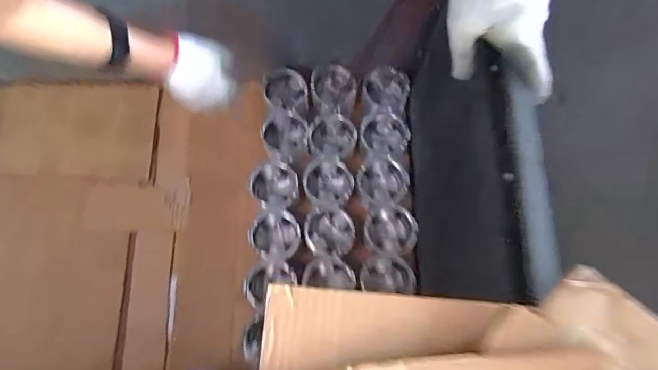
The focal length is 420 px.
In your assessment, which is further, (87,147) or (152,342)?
(87,147)

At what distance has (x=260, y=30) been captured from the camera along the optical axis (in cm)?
79.6

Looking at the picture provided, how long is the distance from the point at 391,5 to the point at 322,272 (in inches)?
19.46

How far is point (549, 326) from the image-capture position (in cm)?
32.4

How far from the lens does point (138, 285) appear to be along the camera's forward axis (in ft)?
2.77

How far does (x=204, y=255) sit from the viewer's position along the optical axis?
0.87 meters

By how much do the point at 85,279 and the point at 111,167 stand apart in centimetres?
25.4

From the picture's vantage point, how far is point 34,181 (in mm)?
910

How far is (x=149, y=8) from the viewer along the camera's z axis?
0.68 meters

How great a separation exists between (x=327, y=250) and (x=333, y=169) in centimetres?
16.1

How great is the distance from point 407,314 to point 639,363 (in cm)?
17.4

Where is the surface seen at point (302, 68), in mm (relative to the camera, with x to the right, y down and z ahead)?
(-54, -238, 868)

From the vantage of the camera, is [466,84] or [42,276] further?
[42,276]

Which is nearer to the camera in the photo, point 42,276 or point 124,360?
point 124,360

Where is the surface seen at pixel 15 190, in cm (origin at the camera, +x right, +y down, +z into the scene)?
(-68.3, 1.1, 92.1)

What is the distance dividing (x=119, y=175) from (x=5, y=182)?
0.27 metres

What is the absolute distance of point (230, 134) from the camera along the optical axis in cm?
91.0

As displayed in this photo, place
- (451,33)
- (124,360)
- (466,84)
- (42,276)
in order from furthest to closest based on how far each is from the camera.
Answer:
(42,276), (124,360), (466,84), (451,33)

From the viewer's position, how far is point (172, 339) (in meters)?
0.81

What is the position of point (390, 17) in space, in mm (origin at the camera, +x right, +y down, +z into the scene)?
(112, -306, 772)

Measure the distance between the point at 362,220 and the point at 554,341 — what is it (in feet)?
1.74

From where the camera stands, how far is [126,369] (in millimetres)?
788

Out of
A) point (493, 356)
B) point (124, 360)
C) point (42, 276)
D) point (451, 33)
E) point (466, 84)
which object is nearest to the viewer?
point (493, 356)
